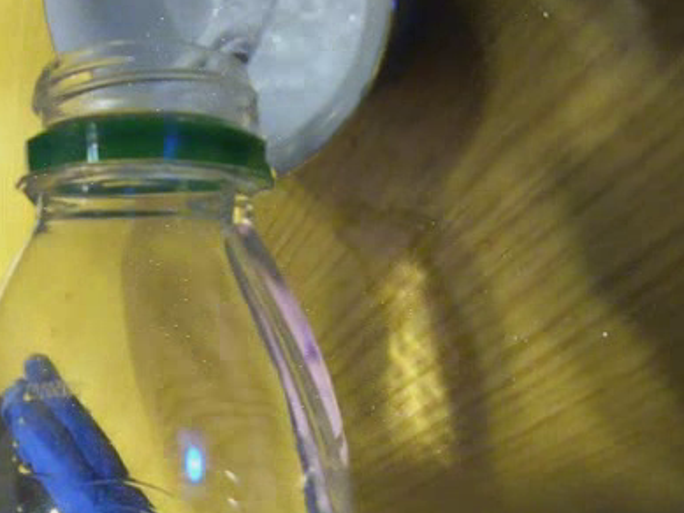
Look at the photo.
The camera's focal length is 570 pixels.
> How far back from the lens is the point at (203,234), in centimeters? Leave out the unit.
7.6
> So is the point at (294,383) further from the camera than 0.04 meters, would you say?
yes
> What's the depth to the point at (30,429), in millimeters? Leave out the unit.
58
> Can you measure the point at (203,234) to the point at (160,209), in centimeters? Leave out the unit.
0.7
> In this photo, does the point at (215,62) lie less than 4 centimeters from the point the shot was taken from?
no
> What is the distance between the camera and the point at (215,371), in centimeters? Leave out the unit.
6.8
